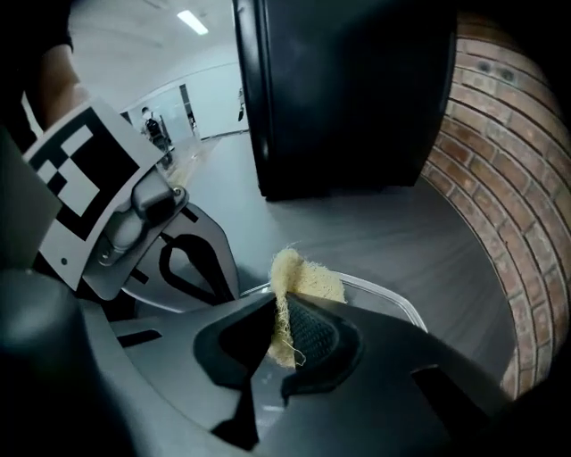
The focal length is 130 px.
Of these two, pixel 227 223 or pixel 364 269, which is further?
pixel 227 223

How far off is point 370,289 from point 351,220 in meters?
0.124

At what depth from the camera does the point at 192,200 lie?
0.934 ft

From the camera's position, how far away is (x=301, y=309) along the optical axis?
80 mm

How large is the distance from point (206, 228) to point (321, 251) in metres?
0.153

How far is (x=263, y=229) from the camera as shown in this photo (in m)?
0.222

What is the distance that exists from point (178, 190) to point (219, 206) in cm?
16.2

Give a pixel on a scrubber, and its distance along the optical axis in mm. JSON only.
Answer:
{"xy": [305, 278], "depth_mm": 111}

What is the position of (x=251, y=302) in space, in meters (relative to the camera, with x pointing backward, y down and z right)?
(-0.086, 0.054, -0.023)

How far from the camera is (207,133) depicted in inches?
120.73

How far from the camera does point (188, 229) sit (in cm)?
10.4

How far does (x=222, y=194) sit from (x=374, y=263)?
12.87 inches

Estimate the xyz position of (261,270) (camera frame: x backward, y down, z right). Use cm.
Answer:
(-17.6, 6.2, -2.9)

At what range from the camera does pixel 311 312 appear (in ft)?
0.229

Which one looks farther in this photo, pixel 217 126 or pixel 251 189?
pixel 217 126

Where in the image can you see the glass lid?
(385, 305)

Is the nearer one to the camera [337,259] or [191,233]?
[191,233]

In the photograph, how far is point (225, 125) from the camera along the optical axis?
9.828ft

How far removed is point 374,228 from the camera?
214 millimetres
